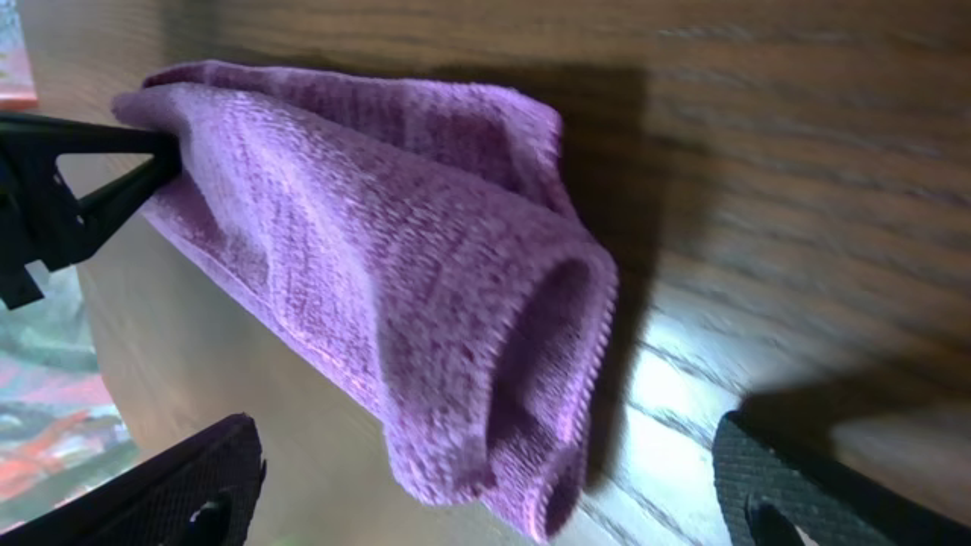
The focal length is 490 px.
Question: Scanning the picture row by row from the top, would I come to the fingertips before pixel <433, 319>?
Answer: No.

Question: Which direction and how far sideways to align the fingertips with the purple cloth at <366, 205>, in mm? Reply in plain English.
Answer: The lateral offset of the purple cloth at <366, 205> from the gripper fingertips is 25 mm to the left.

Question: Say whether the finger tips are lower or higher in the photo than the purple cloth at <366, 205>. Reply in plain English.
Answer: The finger tips are lower in the photo.

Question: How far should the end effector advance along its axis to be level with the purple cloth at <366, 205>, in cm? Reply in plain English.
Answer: In the gripper's forward direction, the gap from the tips to the purple cloth at <366, 205> measures 3.2 cm.

